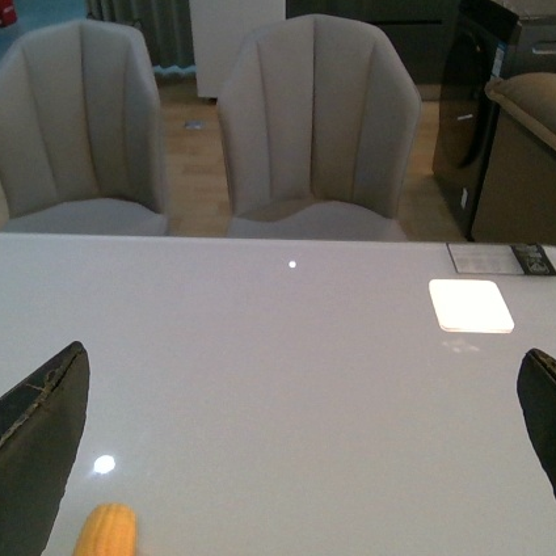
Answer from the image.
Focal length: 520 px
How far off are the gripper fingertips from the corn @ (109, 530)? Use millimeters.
352 mm
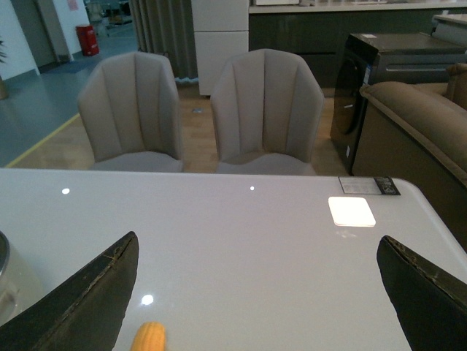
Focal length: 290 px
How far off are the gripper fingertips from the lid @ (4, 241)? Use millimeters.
439 mm
